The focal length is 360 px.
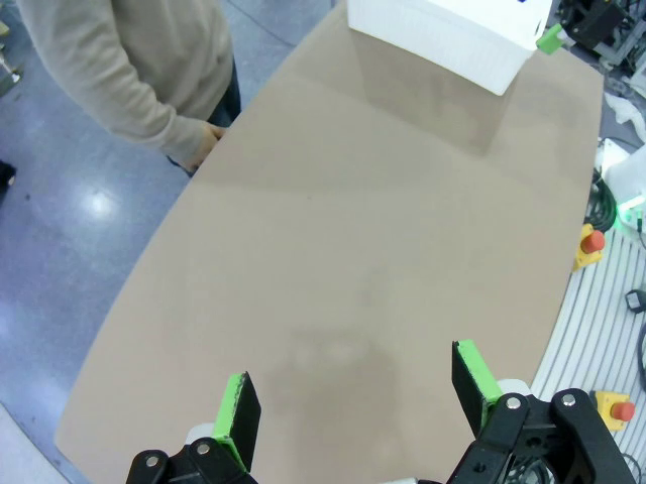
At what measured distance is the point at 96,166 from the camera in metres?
1.522

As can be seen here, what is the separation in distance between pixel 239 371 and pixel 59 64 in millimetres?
499

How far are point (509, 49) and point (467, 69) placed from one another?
10.5 centimetres

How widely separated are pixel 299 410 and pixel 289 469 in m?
0.086

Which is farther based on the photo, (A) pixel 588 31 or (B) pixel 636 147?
(B) pixel 636 147

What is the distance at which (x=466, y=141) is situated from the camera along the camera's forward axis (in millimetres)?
557

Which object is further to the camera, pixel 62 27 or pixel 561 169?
pixel 561 169

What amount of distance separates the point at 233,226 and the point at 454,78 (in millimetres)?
475

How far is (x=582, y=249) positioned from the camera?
58.4 centimetres

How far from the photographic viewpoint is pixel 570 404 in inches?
3.09

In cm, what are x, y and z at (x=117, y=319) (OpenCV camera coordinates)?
(-32.3, 8.8, 48.6)

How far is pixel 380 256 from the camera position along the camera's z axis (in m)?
0.509

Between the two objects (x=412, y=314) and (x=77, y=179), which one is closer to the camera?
(x=412, y=314)

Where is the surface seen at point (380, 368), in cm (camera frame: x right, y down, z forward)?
(6.6, 14.4, 47.1)

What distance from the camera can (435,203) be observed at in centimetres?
52.9

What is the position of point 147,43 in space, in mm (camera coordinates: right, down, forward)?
(-281, -335, 442)

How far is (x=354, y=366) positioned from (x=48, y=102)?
7.975ft

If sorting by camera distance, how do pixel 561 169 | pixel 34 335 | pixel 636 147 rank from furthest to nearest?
1. pixel 34 335
2. pixel 636 147
3. pixel 561 169

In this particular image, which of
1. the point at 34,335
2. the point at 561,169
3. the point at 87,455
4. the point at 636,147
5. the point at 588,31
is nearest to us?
the point at 588,31

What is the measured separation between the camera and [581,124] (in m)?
0.574

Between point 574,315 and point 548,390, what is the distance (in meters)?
0.161

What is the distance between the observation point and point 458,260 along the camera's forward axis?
19.97 inches

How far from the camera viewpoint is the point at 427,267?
0.505m
